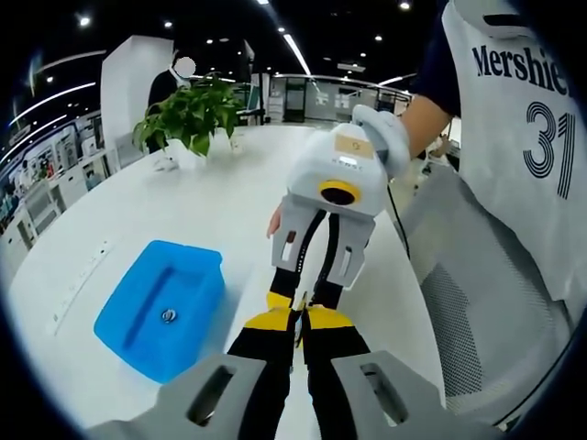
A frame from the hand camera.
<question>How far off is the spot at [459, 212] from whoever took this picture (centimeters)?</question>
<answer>Maybe 24.6 cm.</answer>
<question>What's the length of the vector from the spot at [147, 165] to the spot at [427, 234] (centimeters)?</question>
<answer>~110.0 cm</answer>
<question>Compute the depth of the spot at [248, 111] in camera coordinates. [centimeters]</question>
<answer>153.5 cm or so.</answer>
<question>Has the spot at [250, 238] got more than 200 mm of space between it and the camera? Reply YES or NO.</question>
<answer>YES</answer>
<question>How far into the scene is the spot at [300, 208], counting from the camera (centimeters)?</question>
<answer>17.4 cm or so.</answer>
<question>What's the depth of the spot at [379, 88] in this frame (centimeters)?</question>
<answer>The spot at [379, 88] sits about 471.3 cm away.</answer>
